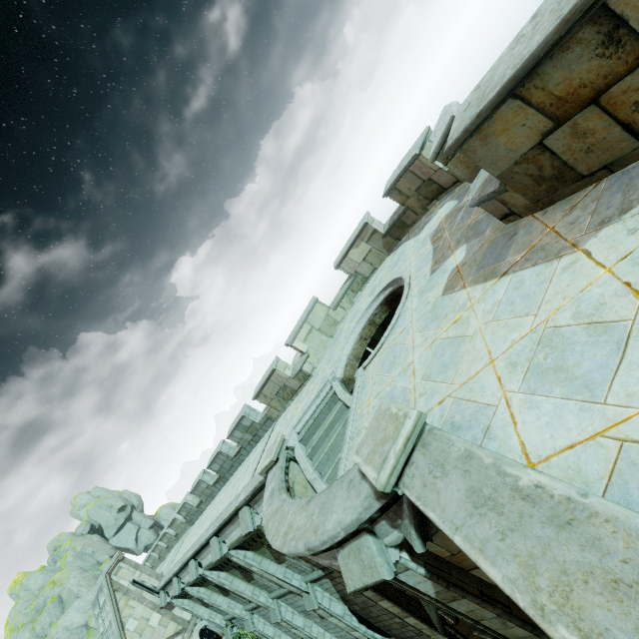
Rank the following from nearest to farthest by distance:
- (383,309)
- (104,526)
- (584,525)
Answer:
(584,525) → (383,309) → (104,526)

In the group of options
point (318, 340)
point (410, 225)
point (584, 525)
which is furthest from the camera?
point (318, 340)

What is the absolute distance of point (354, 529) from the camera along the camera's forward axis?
156 inches

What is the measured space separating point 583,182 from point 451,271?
2.32 m

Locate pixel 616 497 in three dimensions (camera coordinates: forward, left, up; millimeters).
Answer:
(1768, -1643, -986)

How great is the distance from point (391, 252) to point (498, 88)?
339 inches

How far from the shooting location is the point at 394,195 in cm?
1002

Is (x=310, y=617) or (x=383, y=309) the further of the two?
(x=310, y=617)

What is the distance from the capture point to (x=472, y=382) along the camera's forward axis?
3428 mm

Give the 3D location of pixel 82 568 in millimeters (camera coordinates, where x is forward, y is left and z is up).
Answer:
(31203, 23159, -24329)

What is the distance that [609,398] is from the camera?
208 cm

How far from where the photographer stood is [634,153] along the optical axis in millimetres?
2977

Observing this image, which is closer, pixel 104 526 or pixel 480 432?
pixel 480 432

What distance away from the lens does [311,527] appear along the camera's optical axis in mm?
4746

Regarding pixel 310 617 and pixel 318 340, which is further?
pixel 310 617

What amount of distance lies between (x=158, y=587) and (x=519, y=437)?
25.1 m

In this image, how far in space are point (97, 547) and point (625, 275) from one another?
51.9 m

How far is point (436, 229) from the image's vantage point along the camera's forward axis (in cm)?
795

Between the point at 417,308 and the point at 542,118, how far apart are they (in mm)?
3495

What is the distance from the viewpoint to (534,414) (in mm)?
2525

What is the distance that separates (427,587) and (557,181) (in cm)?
552

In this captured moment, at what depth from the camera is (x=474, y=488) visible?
245cm

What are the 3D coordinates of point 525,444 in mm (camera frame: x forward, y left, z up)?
(2451, -1582, -961)
